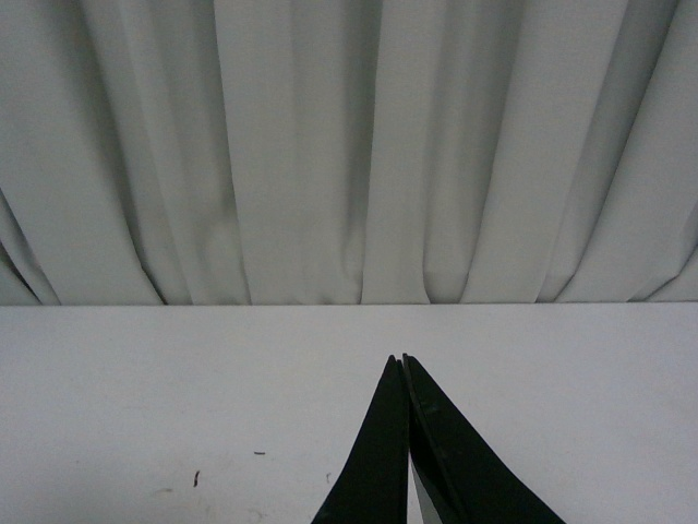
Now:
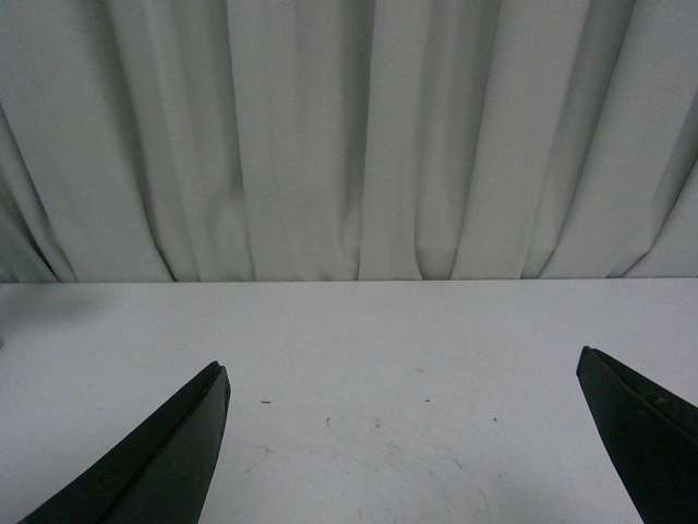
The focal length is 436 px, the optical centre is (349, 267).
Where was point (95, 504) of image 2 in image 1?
on the gripper
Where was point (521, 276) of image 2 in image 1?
[537, 300]
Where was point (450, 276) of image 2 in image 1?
[461, 300]
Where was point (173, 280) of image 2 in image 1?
[163, 303]
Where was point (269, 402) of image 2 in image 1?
[264, 453]
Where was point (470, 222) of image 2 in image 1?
[484, 245]
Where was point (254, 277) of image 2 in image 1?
[249, 301]
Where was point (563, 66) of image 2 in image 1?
[594, 78]
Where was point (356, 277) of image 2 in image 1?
[359, 301]
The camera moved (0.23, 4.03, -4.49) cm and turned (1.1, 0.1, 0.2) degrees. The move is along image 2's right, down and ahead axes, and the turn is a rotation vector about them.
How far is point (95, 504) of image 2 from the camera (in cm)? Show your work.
Same point in image 1: it moves with the camera, so can't triangulate
Estimated depth ≈ 6.1 cm
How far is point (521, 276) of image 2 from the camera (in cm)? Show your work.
Same point in image 1: (537, 300)
Lens distortion: small
With the camera's turn undone = (537, 300) rotated by (-1.1, -0.1, -0.2) degrees = (537, 308)
Parallax in y = 308 - 276 = 32 px
Pixels from centre = 308 - 267 = 41 px
Depth = (focal length * move down - pixels from centre * move ahead) / parallax = (436 * 4.03 - 41 * (-4.49)) / 32 = (1757.08 - (-184.09)) / 32 = 1941.17 / 32 = 60.7 cm
